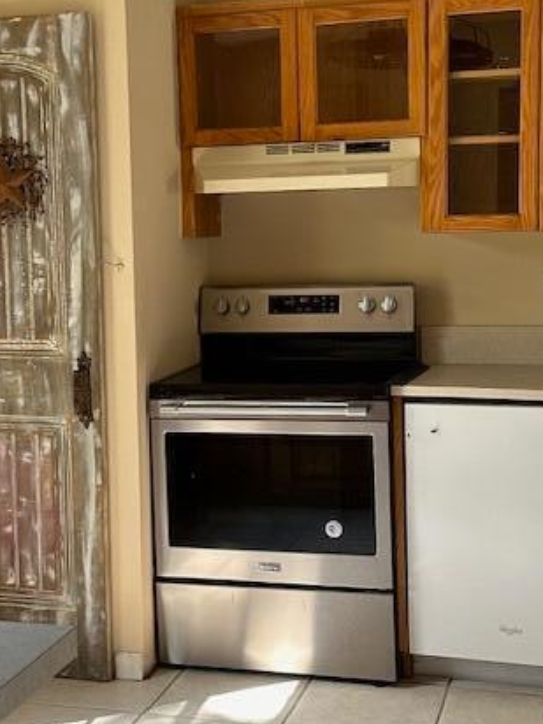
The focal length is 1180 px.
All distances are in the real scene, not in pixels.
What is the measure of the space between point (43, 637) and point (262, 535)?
6.83ft

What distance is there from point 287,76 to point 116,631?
1.79 m

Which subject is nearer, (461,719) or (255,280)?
(461,719)

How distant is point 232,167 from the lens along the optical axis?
376 centimetres

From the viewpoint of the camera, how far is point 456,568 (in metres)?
3.47

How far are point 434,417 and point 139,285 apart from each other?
0.94 meters

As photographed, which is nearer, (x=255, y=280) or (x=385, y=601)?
(x=385, y=601)

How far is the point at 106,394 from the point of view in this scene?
11.5 feet

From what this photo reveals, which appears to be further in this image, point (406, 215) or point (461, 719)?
point (406, 215)

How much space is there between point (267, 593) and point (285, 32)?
5.68 feet

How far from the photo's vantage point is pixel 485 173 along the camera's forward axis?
3663 millimetres

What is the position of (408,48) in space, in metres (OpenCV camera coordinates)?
(0.42, -0.97, 3.64)

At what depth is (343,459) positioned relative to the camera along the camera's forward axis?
137 inches

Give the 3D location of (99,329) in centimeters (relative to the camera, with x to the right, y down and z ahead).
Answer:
(-50, -10, 345)

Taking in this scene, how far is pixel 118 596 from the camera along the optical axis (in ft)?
11.7

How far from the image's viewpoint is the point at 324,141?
3706 mm

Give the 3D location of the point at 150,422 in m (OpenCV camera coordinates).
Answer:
(-0.36, 0.18, 3.55)

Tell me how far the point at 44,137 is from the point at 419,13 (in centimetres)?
120

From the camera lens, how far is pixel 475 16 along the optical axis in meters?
3.60

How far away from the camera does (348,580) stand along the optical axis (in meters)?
3.50

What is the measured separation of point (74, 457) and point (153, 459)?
0.24m
